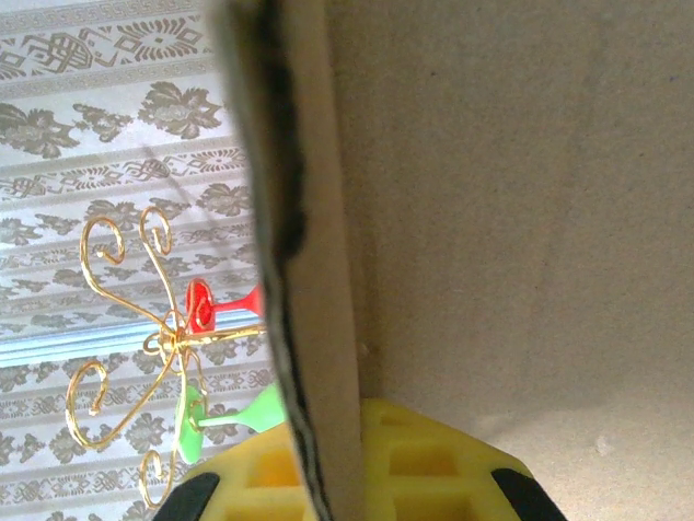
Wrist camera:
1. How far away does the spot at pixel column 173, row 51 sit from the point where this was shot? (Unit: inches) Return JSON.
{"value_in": 13.0}
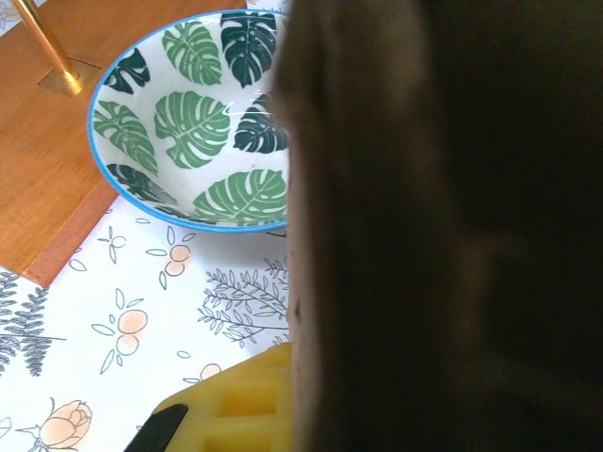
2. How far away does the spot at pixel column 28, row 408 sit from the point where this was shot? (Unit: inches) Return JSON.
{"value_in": 5.8}
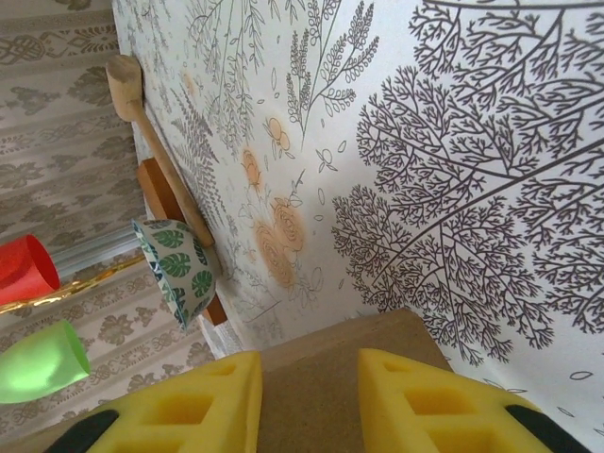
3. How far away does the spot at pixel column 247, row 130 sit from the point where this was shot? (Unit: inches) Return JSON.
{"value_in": 7.3}
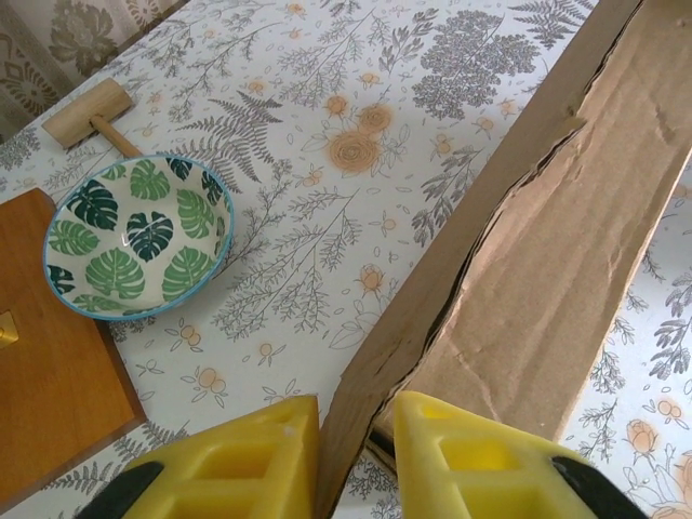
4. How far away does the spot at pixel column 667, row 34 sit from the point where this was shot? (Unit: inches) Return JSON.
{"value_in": 7.1}
